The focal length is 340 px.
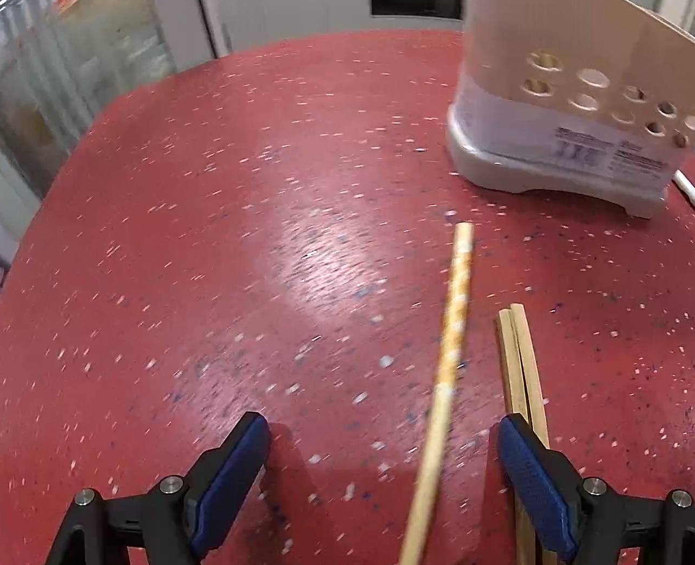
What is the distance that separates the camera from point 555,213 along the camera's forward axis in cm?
15.9

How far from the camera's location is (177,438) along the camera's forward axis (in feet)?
0.38

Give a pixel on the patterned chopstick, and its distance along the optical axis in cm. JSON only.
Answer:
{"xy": [446, 384], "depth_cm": 11.4}

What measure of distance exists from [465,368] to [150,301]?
154mm

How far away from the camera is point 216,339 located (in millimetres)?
138

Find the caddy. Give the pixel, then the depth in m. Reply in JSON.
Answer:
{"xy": [585, 96], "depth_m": 0.105}

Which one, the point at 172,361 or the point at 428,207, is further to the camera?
the point at 428,207

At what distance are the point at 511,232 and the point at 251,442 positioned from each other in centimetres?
14.8

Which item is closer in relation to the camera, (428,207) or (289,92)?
(428,207)

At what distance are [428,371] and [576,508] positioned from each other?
7.6 centimetres

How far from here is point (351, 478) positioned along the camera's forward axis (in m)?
0.10

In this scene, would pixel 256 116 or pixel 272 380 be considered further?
pixel 256 116

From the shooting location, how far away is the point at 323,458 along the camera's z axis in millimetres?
108

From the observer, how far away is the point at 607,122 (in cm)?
11.2

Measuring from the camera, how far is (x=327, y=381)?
0.12 metres

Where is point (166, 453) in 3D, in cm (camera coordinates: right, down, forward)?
(-7.8, 6.8, 11.2)

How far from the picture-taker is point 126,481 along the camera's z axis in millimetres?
106

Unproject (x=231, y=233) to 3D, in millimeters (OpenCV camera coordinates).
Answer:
(-62, -27, 170)

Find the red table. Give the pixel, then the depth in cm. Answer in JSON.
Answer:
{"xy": [188, 259], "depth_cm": 16.5}
